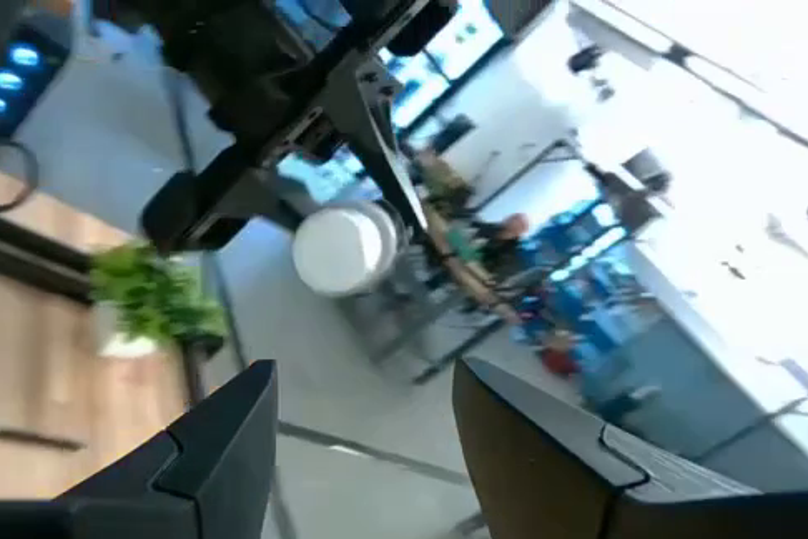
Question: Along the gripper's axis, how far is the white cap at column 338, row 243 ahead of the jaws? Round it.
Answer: Around 9 centimeters forward.

